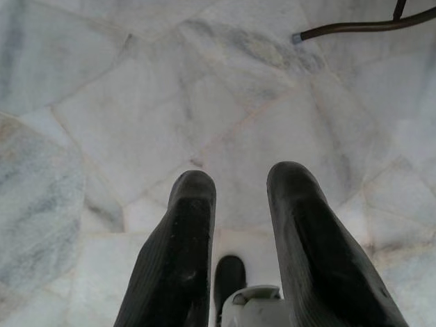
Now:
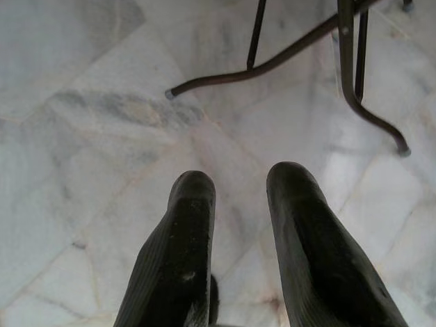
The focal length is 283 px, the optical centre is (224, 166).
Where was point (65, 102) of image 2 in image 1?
[193, 30]
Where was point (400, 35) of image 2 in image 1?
out of view
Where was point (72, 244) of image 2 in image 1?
[190, 161]
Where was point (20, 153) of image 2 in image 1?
[149, 70]
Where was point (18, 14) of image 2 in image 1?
out of view
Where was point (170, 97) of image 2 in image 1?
[297, 40]
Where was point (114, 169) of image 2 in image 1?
[235, 100]
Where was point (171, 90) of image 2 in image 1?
[300, 34]
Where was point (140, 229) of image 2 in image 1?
[254, 159]
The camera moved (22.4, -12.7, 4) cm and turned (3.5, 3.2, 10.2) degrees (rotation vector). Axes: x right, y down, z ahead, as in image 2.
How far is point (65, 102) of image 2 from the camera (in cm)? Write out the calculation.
Same point in image 1: (193, 30)
Lens distortion: small
Corrected for the turn = (193, 30) rotated by (-3.5, -3.2, -10.2) degrees = (156, 58)
Parallax in x = 156 - 65 = 91 px
Pixels from centre = 156 - 224 = -68 px
Depth = (focal length * move right - pixels from centre * move ahead) / parallax = (283 * 22.4 - (-68) * 4) / 91 = (6339.2 - (-272)) / 91 = 6611.2 / 91 = 72.7 cm
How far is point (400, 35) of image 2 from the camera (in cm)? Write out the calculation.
Same point in image 1: out of view, so can't triangulate
Estimated depth: about 83.6 cm
